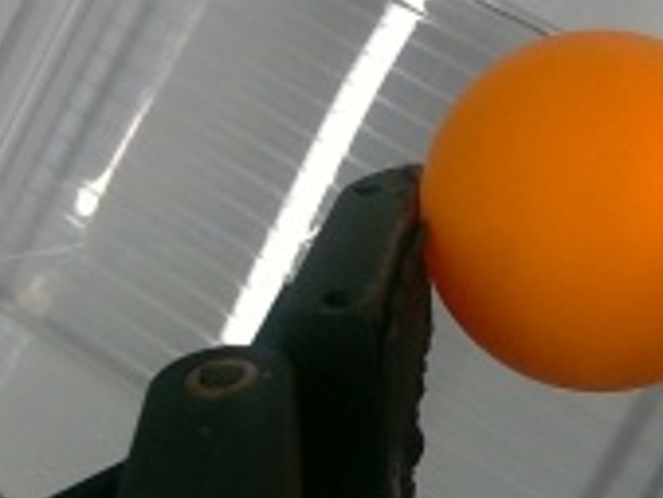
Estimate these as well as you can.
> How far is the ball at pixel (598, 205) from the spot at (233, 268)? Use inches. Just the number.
8.9
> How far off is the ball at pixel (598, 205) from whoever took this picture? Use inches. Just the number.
2.8
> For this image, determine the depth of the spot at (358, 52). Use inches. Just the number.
10.7
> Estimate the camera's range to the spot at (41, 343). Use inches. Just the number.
12.6
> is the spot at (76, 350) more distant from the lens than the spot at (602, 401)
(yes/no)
Yes.
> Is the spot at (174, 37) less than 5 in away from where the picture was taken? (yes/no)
No.
